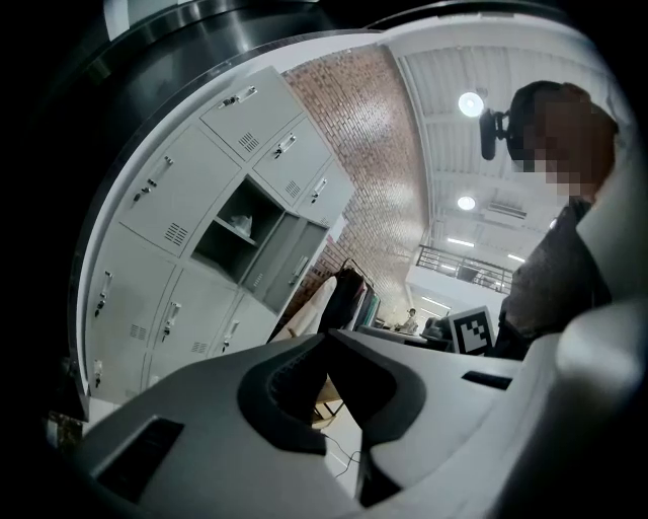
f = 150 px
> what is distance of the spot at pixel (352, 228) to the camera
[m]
1.803 metres
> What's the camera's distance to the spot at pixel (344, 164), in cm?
142.7 centimetres
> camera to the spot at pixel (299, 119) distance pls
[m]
0.592 metres
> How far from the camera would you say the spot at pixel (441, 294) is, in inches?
143.4 inches
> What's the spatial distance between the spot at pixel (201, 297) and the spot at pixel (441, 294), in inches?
195.9 inches
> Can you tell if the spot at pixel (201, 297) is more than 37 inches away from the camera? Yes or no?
no
